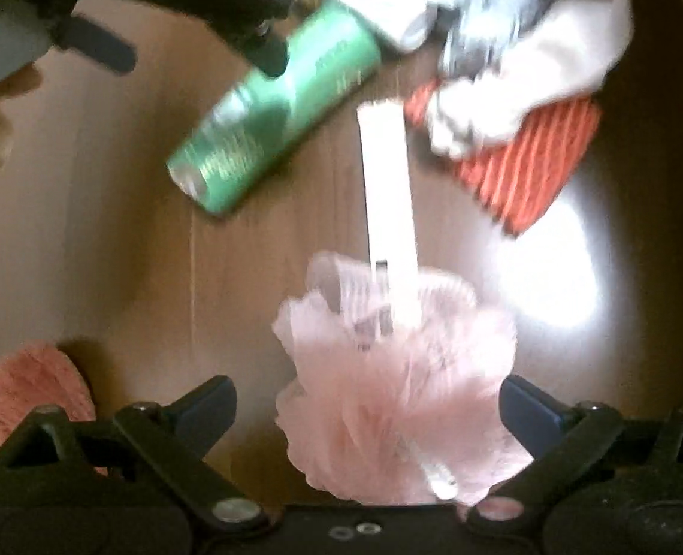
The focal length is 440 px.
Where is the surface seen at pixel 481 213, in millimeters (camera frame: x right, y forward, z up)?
(79, 243, 36)

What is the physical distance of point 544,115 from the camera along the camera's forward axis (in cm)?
22.8

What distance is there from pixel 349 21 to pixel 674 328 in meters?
0.269

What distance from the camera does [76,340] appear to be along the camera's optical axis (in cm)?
32.8

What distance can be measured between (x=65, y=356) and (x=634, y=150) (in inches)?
17.23

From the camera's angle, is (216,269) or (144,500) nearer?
(144,500)

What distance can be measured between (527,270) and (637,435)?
0.562 feet

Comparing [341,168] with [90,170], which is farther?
[90,170]

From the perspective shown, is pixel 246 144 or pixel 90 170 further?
pixel 90 170

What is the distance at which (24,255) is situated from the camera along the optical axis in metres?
0.366

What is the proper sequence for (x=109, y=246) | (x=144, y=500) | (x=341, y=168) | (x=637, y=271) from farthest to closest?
(x=109, y=246) → (x=341, y=168) → (x=637, y=271) → (x=144, y=500)

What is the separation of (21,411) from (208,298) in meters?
0.207

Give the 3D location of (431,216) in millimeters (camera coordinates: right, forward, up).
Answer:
(51, 252, 35)

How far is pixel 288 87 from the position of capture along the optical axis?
0.812 ft

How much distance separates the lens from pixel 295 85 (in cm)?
24.8

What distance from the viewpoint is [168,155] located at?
316 mm

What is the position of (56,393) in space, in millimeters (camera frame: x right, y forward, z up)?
(-235, 302, -94)

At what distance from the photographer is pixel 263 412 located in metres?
0.269

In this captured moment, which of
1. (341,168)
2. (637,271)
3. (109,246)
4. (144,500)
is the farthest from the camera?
(109,246)

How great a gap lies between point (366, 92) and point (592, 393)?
23.1cm

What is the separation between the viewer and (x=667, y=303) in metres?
0.209

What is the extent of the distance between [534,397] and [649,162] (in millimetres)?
206

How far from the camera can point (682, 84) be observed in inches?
8.27
